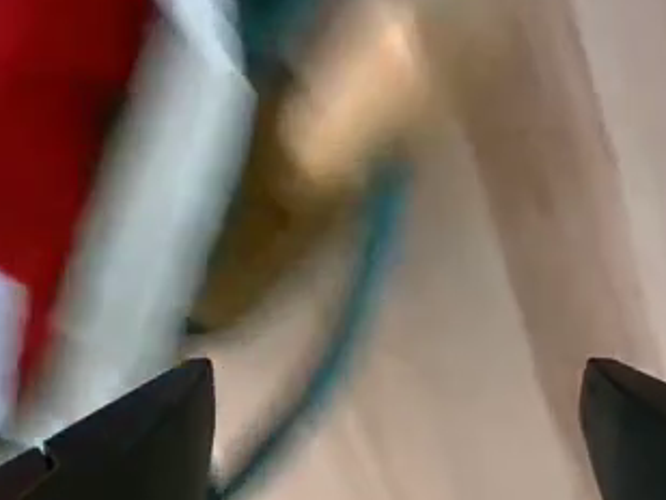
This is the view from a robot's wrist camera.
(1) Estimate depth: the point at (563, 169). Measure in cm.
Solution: Approximately 22.9 cm.
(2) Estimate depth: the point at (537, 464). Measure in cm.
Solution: Approximately 25.7 cm.
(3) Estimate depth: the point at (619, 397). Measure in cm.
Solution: Approximately 9.0 cm.
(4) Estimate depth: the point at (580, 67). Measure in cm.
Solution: Approximately 22.0 cm.
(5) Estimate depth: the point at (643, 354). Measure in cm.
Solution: Approximately 23.9 cm.
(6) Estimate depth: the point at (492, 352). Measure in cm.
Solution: Approximately 24.9 cm.
